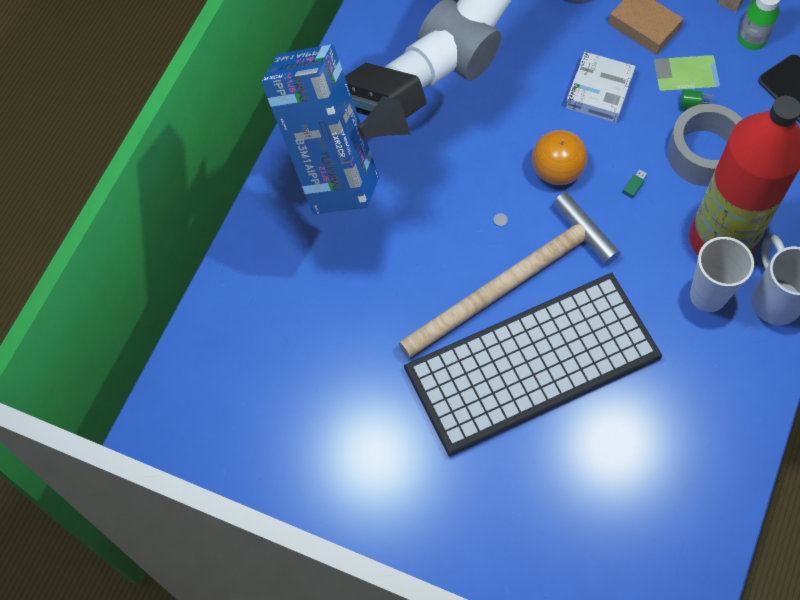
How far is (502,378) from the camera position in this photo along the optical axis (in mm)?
1471

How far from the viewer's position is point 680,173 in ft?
5.23

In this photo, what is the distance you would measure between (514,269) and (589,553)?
37.2 centimetres

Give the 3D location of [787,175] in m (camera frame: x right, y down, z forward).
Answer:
(0.440, -0.141, 1.330)

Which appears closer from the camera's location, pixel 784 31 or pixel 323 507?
pixel 323 507

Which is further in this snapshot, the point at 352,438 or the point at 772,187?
the point at 352,438

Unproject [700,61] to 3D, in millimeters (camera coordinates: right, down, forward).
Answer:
(430, -341, 1675)

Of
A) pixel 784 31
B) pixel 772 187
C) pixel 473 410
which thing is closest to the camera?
pixel 772 187

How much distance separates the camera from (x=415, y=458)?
144.6cm

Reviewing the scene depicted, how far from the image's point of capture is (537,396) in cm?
145.7

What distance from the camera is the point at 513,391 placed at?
57.49 inches

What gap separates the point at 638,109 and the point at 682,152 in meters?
0.12

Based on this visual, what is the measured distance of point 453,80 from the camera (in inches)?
65.87

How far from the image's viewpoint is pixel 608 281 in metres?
1.52

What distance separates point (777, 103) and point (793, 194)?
0.34 metres

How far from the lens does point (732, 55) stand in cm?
167.9

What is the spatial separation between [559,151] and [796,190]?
33.3 cm

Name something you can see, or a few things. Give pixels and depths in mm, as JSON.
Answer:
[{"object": "box", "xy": [600, 87], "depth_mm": 1632}, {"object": "bottle", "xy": [750, 177], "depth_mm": 1340}]
